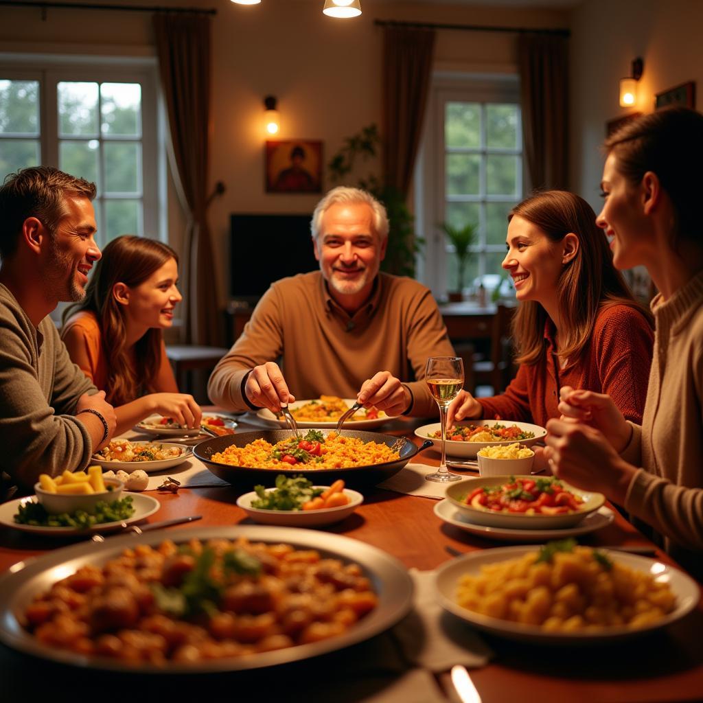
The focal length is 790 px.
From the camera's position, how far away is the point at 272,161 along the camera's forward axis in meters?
6.43

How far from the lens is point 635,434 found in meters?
1.59

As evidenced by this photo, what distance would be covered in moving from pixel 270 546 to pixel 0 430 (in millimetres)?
710

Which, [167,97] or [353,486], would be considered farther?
[167,97]

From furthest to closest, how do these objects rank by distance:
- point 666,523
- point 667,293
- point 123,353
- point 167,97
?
point 167,97, point 123,353, point 667,293, point 666,523

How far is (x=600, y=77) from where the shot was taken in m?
6.31

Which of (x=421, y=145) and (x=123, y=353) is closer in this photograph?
(x=123, y=353)

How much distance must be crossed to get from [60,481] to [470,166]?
618 cm

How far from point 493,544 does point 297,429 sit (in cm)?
83

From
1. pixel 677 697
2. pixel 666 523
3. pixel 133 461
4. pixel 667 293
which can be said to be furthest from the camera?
pixel 133 461

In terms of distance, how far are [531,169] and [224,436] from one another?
5.65 m

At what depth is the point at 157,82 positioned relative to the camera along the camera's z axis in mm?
6340

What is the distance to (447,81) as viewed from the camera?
6.89 metres

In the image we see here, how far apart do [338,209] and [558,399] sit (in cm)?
118

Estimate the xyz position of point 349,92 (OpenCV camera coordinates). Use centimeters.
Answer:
(-1, -214, 653)

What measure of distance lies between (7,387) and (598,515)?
3.66 ft

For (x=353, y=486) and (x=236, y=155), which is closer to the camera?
(x=353, y=486)

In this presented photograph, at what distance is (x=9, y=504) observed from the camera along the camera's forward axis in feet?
4.59

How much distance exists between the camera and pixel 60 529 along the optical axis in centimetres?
124

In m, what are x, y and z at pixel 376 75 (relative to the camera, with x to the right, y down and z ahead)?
(0.21, -2.29, 6.56)

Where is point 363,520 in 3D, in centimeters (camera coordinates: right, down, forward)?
(2, 30, 141)

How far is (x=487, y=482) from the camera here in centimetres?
143

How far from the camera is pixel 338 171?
6.50m
